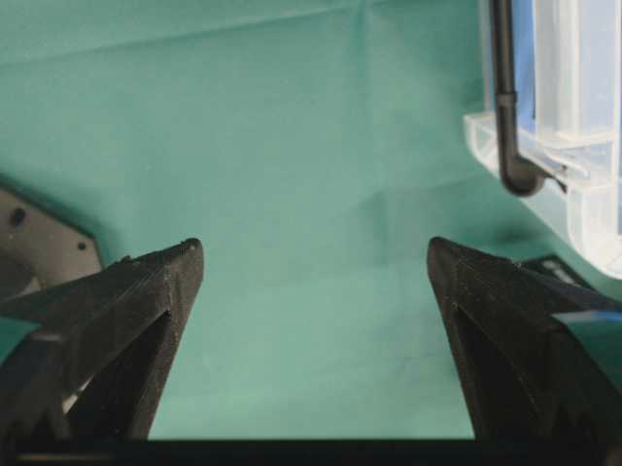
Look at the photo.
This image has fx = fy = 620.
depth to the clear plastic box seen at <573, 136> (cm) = 22.4
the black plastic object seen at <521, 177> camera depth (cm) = 28.4
